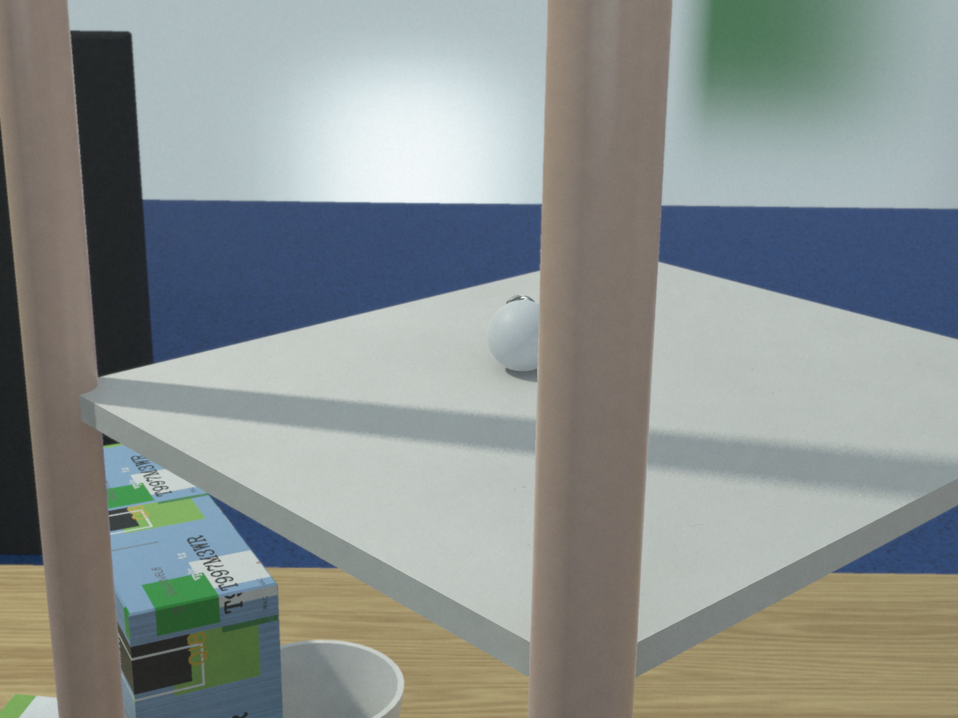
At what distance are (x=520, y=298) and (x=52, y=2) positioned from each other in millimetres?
169

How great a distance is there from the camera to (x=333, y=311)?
3.726 meters

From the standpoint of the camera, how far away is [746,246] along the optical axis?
4.441 metres

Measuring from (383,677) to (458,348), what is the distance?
301 mm

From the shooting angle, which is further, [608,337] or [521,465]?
[521,465]

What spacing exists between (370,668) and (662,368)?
1.092 ft

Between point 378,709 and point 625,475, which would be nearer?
point 625,475

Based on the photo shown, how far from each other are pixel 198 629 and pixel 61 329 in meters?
0.171

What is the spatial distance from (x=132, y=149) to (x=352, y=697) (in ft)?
5.308

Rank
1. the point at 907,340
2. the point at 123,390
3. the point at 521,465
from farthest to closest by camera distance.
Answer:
1. the point at 907,340
2. the point at 123,390
3. the point at 521,465

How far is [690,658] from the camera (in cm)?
90.9

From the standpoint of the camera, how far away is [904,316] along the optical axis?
147.57 inches

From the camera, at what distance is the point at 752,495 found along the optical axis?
0.356 metres

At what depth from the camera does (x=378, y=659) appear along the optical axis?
28.13 inches

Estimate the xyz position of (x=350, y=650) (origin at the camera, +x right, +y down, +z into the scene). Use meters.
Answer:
(-0.065, 0.149, 0.724)

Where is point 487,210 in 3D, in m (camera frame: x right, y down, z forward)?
(0.029, -0.512, 4.870)

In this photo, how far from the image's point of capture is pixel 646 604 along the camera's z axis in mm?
302

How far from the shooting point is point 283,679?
0.723 metres

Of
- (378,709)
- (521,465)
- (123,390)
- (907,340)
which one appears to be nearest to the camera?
(521,465)

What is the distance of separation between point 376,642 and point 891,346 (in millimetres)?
530

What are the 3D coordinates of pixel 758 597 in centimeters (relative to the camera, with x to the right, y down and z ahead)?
(6.2, 5.3, 31.5)

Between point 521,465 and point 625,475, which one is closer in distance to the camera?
point 625,475

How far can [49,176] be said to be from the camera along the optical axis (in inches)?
15.56
